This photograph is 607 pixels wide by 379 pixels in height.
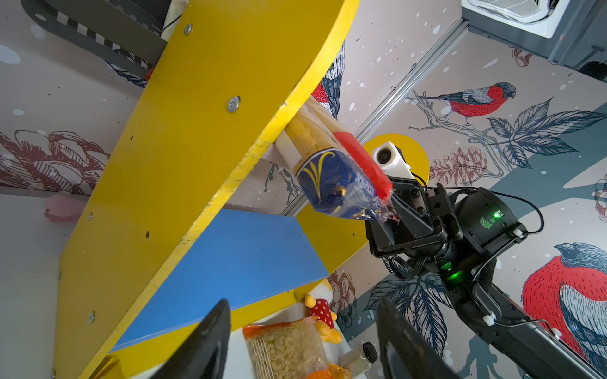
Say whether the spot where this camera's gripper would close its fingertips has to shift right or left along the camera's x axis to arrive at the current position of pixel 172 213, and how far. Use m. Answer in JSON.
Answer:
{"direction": "left", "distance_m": 0.099}

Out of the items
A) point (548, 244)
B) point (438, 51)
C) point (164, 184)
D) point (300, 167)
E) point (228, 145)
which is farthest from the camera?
point (438, 51)

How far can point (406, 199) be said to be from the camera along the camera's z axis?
0.25 metres

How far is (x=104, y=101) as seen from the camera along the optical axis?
383 mm

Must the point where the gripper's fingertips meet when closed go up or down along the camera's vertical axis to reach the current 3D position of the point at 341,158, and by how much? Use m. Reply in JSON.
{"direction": "up", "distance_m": 0.065}

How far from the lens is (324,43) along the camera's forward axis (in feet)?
0.36

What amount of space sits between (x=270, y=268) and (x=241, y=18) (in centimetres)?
41.0

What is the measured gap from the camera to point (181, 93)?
0.628 feet

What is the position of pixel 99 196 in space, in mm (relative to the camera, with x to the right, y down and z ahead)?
(-264, 14, 277)

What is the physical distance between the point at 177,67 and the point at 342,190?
0.675 ft

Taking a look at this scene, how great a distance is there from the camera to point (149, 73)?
26.1cm

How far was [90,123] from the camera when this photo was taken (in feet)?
1.29

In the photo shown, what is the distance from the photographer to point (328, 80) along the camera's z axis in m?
0.62

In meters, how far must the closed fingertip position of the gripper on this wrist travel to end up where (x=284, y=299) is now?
0.58

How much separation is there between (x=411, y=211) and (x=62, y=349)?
1.451ft

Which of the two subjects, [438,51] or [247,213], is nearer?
[247,213]

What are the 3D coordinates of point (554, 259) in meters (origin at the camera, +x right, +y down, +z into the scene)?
(0.613, 0.171, 0.517)

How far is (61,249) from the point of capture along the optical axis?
353mm

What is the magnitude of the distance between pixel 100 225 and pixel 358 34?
65.6 centimetres

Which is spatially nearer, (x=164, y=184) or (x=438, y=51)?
(x=164, y=184)

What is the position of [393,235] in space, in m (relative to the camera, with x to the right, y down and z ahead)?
(0.109, 0.056, 0.253)

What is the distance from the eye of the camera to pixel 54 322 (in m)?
0.30

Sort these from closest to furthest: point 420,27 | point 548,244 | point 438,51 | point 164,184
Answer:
point 164,184
point 548,244
point 420,27
point 438,51

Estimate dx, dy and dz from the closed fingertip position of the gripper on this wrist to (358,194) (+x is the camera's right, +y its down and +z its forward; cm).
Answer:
(3.2, -4.6, 2.4)

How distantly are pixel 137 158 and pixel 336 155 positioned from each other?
0.22 meters

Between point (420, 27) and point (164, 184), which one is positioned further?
point (420, 27)

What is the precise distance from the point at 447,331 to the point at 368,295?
9.21 inches
